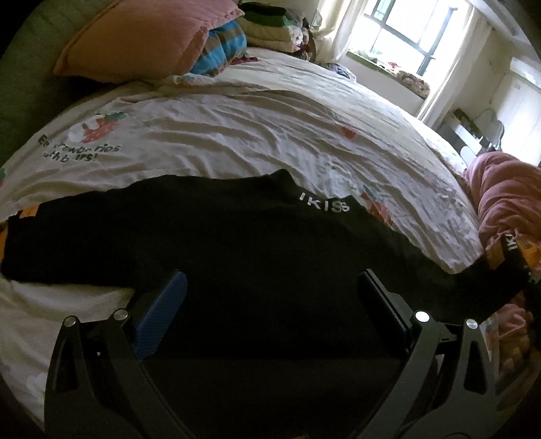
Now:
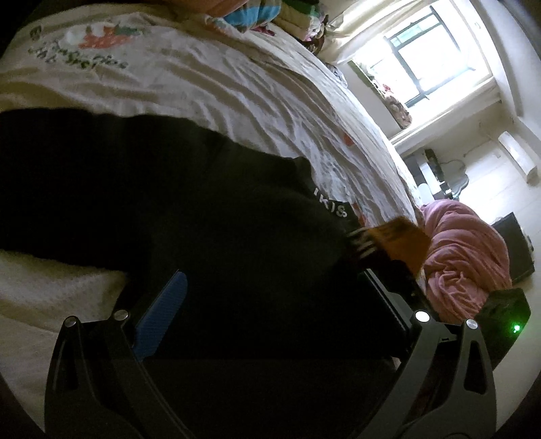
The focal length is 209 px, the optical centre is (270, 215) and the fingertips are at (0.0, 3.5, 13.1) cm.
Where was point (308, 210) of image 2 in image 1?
[296, 216]
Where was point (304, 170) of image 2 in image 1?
[283, 181]
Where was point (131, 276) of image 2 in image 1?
[136, 290]
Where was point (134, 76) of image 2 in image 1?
[125, 154]
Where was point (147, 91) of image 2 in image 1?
[136, 163]
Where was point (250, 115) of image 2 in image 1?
[227, 149]
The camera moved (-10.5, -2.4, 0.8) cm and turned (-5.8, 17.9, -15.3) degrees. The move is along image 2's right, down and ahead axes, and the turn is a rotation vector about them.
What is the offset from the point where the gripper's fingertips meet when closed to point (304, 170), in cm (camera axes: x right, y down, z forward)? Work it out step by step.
Match in image 1: (283, 181)
Lens distortion: small
With the camera's turn undone = (283, 181) rotated by (5.8, -17.9, 15.3) degrees = (229, 154)
Parallax in x = 229 - 304 = -75 px
Pixels from centre = 229 - 270 = -41 px
Depth = (focal length * move right - pixels from centre * move ahead) / parallax = (209 * (-10.5) - (-41) * 0.8) / (-75) = (-2194.5 - (-32.8)) / (-75) = -2161.7 / (-75) = 28.8 cm
Right of the camera ~ 4.8 cm
Down from the camera ~ -6.5 cm
Offset = (right, down, depth) - fingertips = (4.8, -6.5, 28.8) - (0.0, 3.5, 13.1) = (4.8, -10.0, 15.7) cm
Would closing now pinch that exact spot? no
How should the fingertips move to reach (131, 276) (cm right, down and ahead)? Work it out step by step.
Match in image 1: (136, 290)
Lens distortion: too large to triangulate
Depth by eye ~ 11.4 cm
Right of the camera ~ -9.4 cm
Down from the camera ~ 4.1 cm
Offset = (right, down, depth) - fingertips = (-9.4, 4.1, 11.4) - (0.0, 3.5, 13.1) = (-9.4, 0.6, -1.7) cm
Would closing now pinch that exact spot? no
